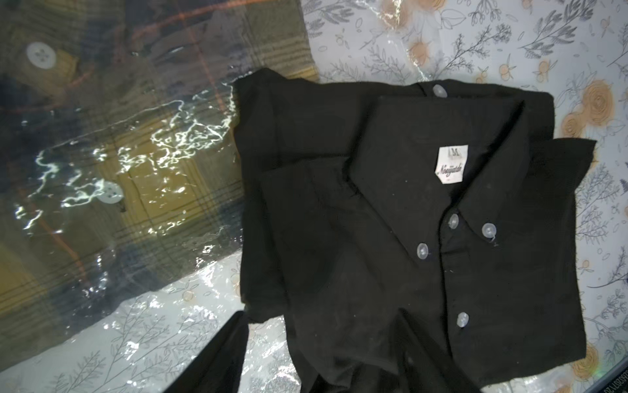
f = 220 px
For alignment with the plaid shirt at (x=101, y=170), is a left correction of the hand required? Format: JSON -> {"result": true}
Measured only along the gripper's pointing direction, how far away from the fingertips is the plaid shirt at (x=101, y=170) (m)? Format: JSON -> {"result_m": 0.051}
